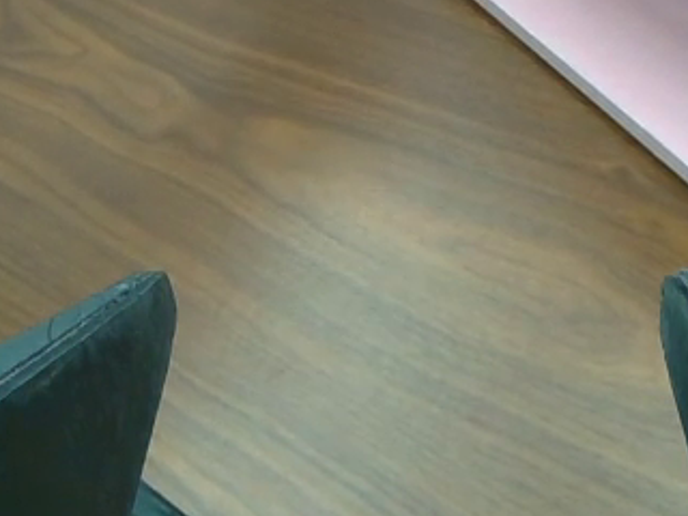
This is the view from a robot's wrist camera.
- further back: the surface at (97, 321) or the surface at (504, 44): the surface at (504, 44)
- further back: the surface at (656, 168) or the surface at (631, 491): the surface at (656, 168)
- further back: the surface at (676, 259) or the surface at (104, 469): the surface at (676, 259)
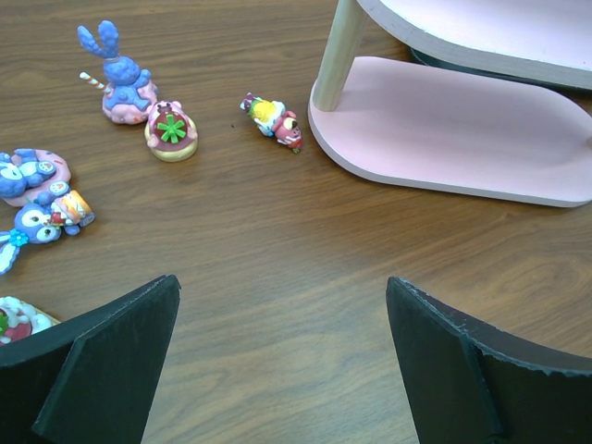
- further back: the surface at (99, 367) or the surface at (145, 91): the surface at (145, 91)
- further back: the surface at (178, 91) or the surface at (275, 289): the surface at (178, 91)
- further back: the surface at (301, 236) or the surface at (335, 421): the surface at (301, 236)
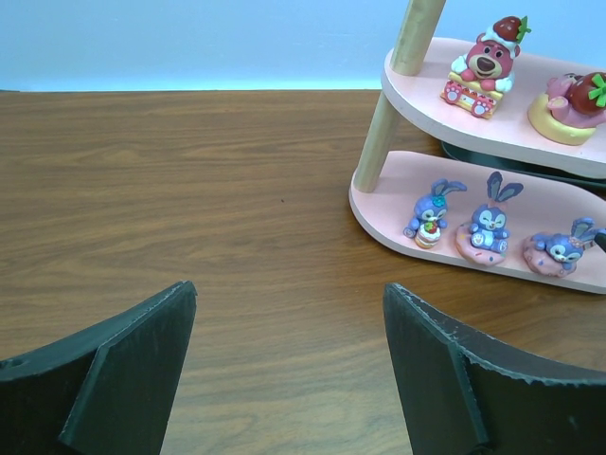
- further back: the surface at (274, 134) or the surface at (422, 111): the surface at (274, 134)
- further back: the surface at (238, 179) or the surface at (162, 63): the surface at (162, 63)
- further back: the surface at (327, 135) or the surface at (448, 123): the surface at (327, 135)
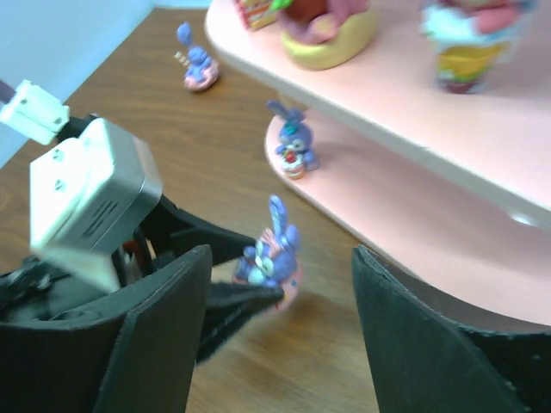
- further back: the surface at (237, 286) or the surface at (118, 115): the surface at (118, 115)
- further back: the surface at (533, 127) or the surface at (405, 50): the surface at (405, 50)
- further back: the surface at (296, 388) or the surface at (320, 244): the surface at (320, 244)
